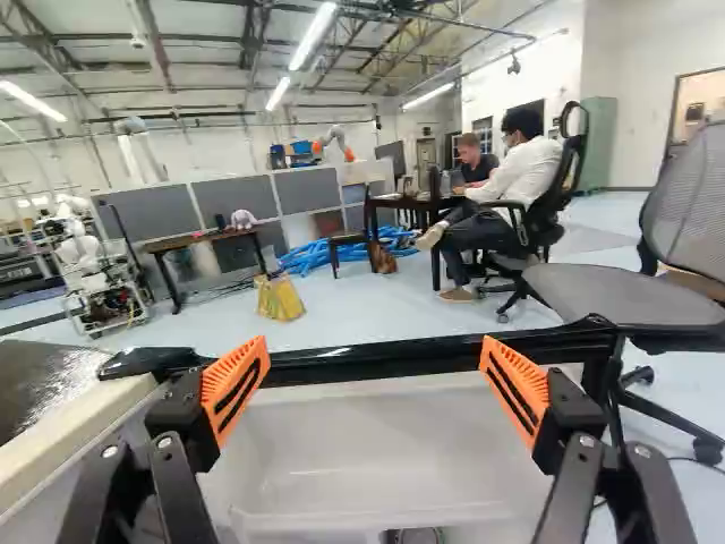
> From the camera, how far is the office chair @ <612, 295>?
0.84 metres from the camera.
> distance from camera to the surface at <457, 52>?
6.13 metres.
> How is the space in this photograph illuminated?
The space is brightly lit, with long tube-style lights visible on the ceiling.
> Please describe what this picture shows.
The picture shows a large indoor workspace with an industrial ceiling, where two people sit at a dark table beyond a white bin and a pair of orange-tipped gripper fingers, with robotic equipment, desks and partitions in the background.
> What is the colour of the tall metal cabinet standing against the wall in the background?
The cabinet is pale green.
